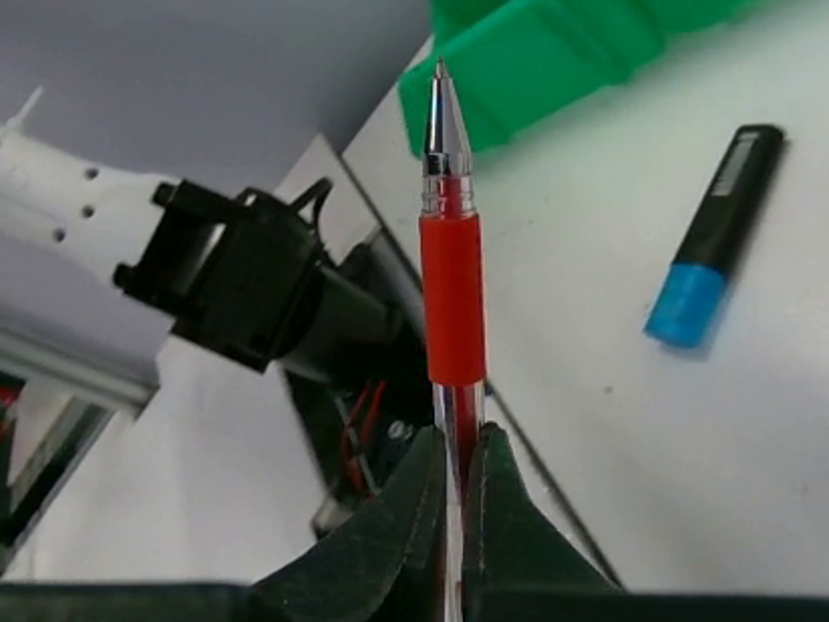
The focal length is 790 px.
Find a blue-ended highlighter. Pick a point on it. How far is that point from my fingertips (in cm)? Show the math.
Where the fingertips would meet: pixel (463, 450), depth ≈ 14.9 cm
Blue-ended highlighter: pixel (711, 248), depth ≈ 32.8 cm
Ahead = object depth − fingertip depth = 32.8 − 14.9 = 17.9 cm
Right of the fingertips ≈ 9.6 cm
Down from the fingertips ≈ -6.1 cm
Total distance = √(ahead² + right² + down²) = √(17.9² + 9.6² + (-6.1)²) = 21.2 cm
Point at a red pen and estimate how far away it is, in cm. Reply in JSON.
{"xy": [447, 222], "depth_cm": 12.6}
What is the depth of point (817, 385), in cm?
28.6
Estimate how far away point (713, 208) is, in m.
0.34
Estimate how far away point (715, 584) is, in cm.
28.2
